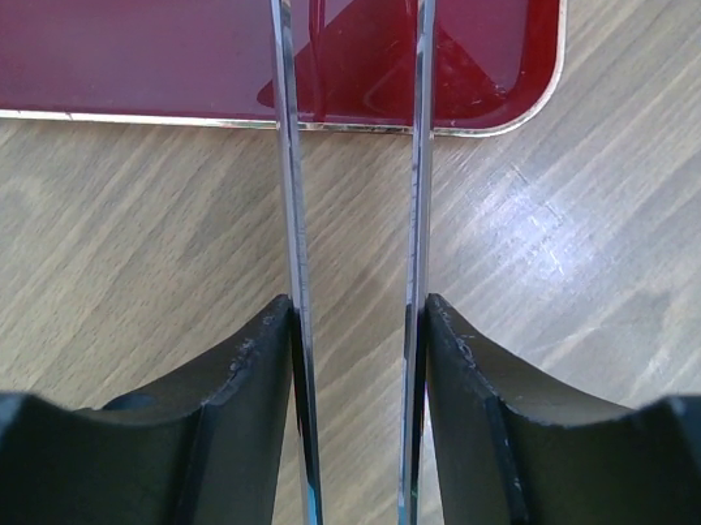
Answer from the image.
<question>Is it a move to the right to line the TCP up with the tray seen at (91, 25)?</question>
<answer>nope</answer>
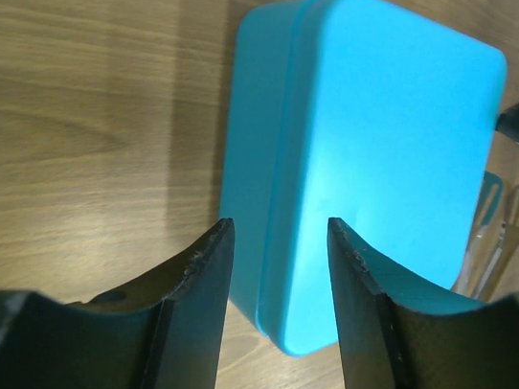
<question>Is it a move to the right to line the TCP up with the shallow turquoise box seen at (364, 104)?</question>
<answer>yep</answer>
